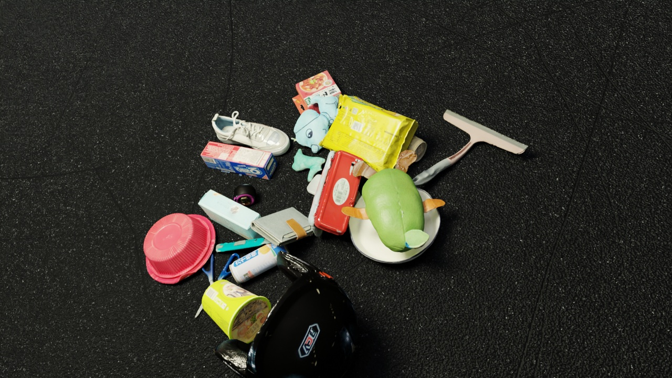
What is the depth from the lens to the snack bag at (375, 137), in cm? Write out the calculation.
Edge pixels: (334, 119), (407, 148)
True size across the line of sight ~ 19.4 cm
Apparent size = sqrt((407 - 334)**2 + (148 - 119)**2) = 79 px
Focal length ~ 480 px
Distance from the camera = focal length * true size / apparent size = 480 * 19.4 / 79 = 117.9 cm
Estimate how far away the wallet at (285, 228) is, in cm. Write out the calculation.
Edge pixels: (258, 234), (307, 217)
True size across the line of sight ~ 11.9 cm
Apparent size = sqrt((307 - 258)**2 + (234 - 217)**2) = 52 px
Distance from the camera = focal length * true size / apparent size = 480 * 11.9 / 52 = 109.8 cm
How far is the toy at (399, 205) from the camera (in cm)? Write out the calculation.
Edge pixels: (363, 185), (428, 237)
True size across the line of sight ~ 18.1 cm
Apparent size = sqrt((428 - 363)**2 + (237 - 185)**2) = 83 px
Distance from the camera = focal length * true size / apparent size = 480 * 18.1 / 83 = 104.7 cm
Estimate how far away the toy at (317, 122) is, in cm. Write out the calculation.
Edge pixels: (337, 97), (312, 151)
True size across the line of sight ~ 16.2 cm
Apparent size = sqrt((337 - 312)**2 + (151 - 97)**2) = 60 px
Distance from the camera = focal length * true size / apparent size = 480 * 16.2 / 60 = 129.6 cm
